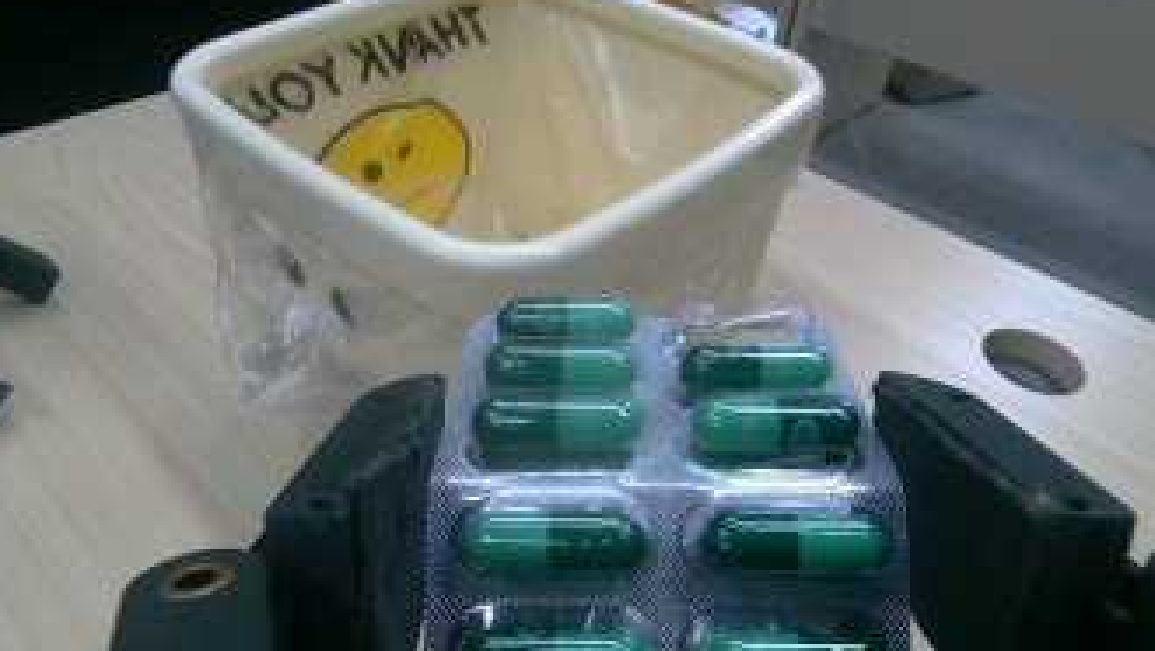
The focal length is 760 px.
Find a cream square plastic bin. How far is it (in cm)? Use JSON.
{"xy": [488, 134], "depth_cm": 33.8}
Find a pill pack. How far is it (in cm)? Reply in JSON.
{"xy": [666, 649], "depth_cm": 7.6}
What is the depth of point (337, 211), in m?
0.18
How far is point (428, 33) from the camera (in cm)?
29.2
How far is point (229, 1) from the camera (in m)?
1.17
